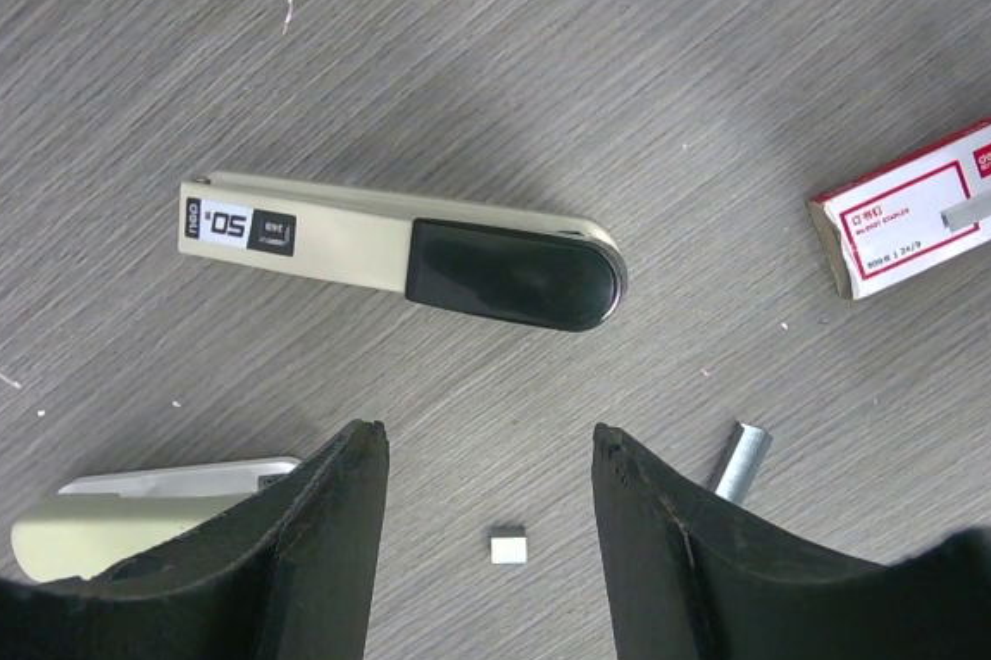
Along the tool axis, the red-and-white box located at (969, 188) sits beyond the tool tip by 4.3 inches.
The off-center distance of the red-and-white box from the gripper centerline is 6.6 inches right.
